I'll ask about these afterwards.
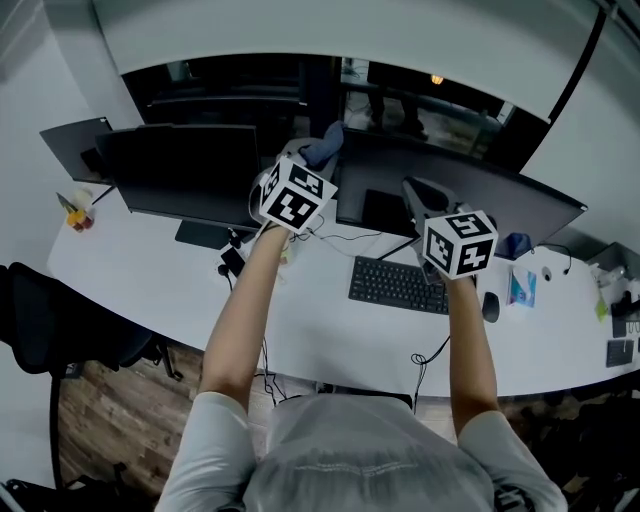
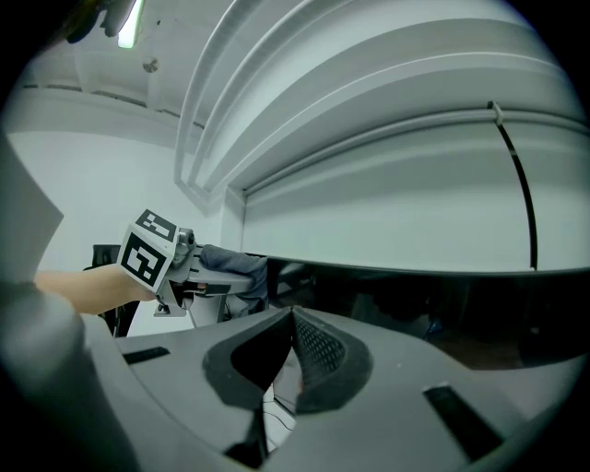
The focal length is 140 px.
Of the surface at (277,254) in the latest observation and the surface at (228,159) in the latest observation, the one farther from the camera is the surface at (228,159) in the latest observation.
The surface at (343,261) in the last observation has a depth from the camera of 576 millimeters.
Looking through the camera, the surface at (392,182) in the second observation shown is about 455 millimeters away.
